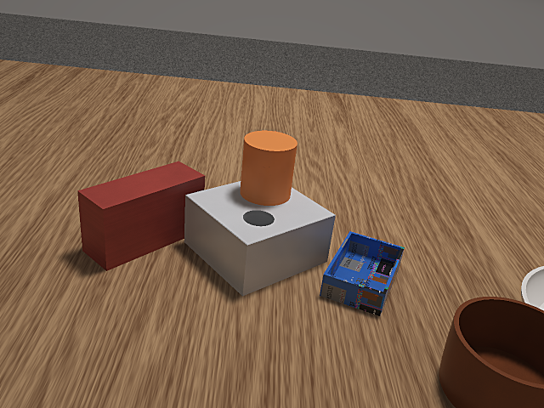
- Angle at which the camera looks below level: 28 deg
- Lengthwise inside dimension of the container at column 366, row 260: 0.074 metres
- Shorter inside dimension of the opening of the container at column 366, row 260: 0.047 metres
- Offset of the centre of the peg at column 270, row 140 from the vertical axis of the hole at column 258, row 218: 0.046 metres
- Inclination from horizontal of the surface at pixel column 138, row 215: 90 deg
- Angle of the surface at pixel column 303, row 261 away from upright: 0 deg
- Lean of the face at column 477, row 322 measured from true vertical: 1 deg
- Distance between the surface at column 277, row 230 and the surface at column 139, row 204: 0.117 metres
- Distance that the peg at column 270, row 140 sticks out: 0.052 metres
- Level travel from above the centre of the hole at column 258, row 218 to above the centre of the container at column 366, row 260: 0.096 metres
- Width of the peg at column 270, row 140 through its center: 0.047 metres
